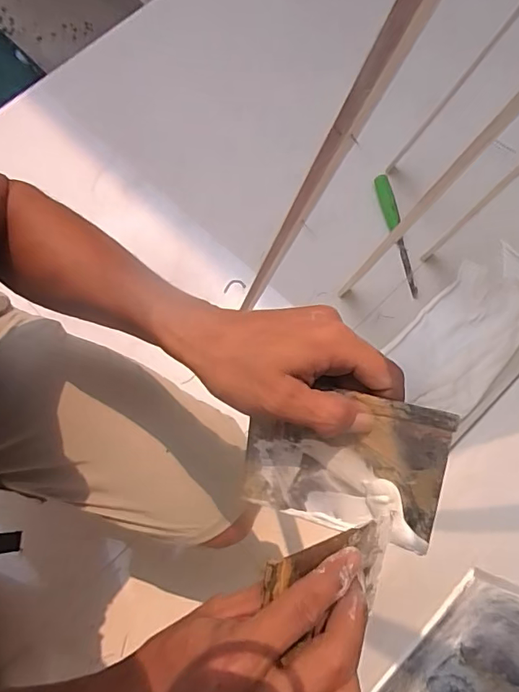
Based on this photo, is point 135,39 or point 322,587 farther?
point 135,39

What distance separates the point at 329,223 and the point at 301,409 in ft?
2.43

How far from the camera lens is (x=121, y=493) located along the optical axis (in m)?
0.46

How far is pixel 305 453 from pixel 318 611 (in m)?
0.09

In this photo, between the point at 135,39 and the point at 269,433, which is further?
the point at 135,39

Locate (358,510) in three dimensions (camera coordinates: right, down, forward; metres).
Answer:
(0.060, 0.100, 0.298)

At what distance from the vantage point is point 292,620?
240mm

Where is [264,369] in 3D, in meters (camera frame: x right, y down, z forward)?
(0.003, 0.013, 0.259)

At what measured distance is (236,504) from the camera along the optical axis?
0.45m

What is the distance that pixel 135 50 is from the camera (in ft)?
3.65

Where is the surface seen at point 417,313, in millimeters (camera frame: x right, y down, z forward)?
(260, -54, 813)

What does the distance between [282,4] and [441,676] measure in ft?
3.93

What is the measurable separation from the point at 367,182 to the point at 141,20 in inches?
26.05

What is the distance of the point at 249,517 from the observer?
0.45m

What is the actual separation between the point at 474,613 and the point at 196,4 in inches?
47.62

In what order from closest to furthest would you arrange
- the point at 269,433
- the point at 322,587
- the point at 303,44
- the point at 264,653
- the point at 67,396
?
the point at 264,653, the point at 322,587, the point at 269,433, the point at 67,396, the point at 303,44

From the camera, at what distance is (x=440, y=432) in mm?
270

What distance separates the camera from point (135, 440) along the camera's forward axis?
17.61 inches

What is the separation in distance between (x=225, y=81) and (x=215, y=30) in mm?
98

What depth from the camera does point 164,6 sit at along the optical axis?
1.07 meters

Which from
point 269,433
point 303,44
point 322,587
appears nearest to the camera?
point 322,587

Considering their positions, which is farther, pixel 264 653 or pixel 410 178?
pixel 410 178

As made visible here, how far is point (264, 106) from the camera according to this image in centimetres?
110.8
